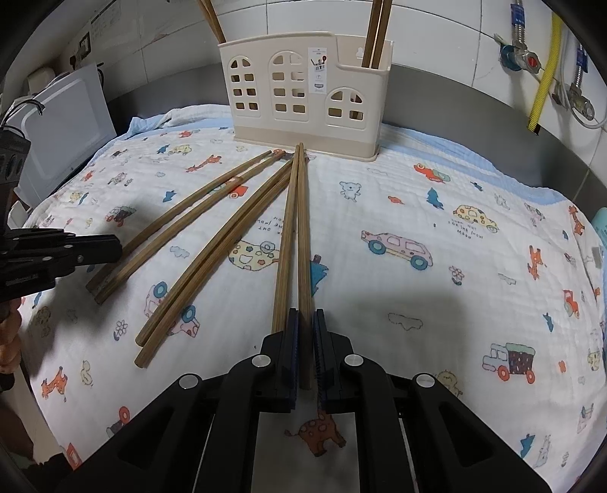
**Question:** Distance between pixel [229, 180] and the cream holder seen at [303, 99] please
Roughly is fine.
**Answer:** 117 millimetres

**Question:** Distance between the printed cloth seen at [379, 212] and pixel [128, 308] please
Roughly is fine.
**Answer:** 210 millimetres

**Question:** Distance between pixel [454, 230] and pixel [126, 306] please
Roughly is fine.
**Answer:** 270 millimetres

